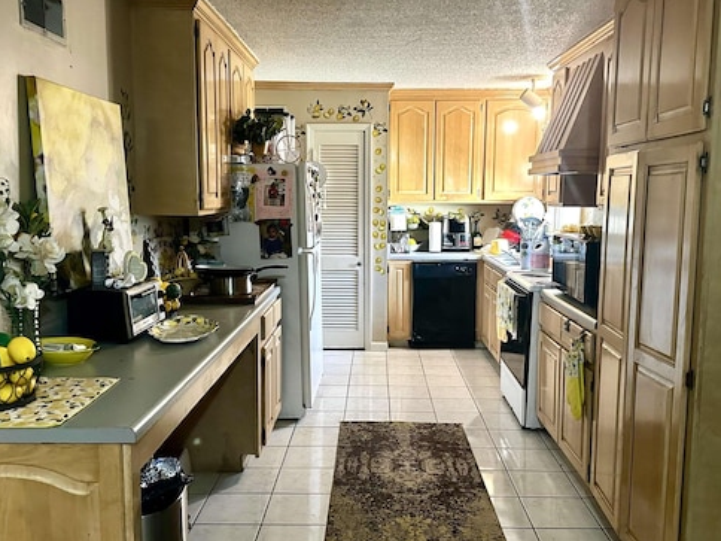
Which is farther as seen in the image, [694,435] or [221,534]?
[221,534]

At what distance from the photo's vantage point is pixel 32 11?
220 cm

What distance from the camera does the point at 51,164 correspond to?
2224mm

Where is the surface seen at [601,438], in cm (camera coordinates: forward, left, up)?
(278, -107, -75)

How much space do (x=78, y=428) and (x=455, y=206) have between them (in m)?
5.19

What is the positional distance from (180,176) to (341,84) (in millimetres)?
2748

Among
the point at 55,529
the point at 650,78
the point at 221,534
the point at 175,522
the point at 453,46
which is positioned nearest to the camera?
the point at 55,529

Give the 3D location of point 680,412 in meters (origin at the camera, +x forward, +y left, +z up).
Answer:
(2.05, -1.05, -0.46)

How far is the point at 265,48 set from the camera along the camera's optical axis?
160 inches

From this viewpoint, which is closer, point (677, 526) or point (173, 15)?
point (677, 526)

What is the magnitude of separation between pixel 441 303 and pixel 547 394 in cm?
231

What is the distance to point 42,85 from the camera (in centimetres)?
219

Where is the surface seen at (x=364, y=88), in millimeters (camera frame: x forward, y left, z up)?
(5557, -35, 1604)

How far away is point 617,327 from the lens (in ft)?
8.46

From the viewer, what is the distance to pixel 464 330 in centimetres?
593

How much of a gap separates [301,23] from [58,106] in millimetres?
1557

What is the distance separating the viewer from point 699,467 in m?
2.00

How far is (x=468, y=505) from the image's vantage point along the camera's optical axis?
9.85 feet

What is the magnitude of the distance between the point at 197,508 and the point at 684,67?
107 inches

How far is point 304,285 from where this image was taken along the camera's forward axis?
4002 millimetres

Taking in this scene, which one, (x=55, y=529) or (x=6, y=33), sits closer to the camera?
(x=55, y=529)

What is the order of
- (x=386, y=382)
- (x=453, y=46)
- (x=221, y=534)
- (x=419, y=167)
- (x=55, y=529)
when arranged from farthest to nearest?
1. (x=419, y=167)
2. (x=386, y=382)
3. (x=453, y=46)
4. (x=221, y=534)
5. (x=55, y=529)

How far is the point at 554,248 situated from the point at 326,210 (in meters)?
2.45
